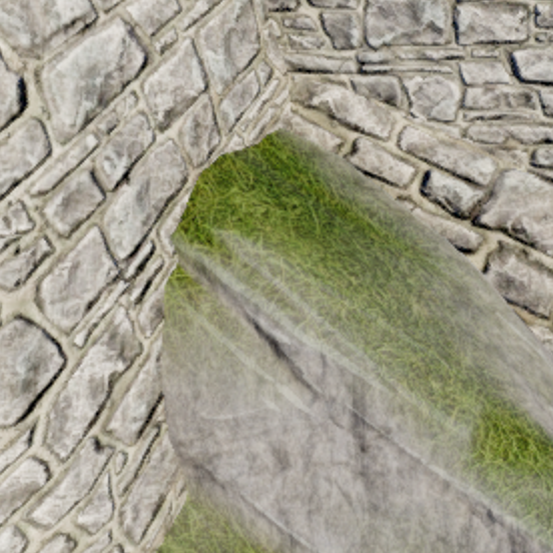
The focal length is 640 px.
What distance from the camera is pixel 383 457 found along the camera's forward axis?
4.71m

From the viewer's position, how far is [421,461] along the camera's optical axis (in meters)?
4.62

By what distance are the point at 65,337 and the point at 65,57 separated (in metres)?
1.58

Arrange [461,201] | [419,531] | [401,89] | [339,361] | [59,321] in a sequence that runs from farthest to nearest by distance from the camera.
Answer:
[461,201], [401,89], [419,531], [339,361], [59,321]

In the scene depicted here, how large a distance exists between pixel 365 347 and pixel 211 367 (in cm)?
107

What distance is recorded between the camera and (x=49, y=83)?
347 centimetres

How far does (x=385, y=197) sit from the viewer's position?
5.65 metres

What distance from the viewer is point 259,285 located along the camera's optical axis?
4.51 m

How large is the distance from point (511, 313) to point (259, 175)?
2462 millimetres

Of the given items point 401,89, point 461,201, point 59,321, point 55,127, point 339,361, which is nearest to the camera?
point 55,127

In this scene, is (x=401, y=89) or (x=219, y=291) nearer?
(x=219, y=291)

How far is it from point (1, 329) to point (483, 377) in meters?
3.19

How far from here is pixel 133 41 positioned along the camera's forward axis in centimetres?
395

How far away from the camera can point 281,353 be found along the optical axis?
4.62 metres

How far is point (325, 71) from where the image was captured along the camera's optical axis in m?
5.50

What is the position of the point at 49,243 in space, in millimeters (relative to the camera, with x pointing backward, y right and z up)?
(-3690, -1225, 218)

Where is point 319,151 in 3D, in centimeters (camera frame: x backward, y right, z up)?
(-574, 40, 116)

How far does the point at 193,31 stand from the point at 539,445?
382 centimetres

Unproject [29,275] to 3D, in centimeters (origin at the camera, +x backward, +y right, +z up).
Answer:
(-362, -129, 5)

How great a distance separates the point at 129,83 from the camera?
3.98 meters

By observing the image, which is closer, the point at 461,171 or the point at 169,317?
the point at 169,317

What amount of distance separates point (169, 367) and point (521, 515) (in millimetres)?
2518
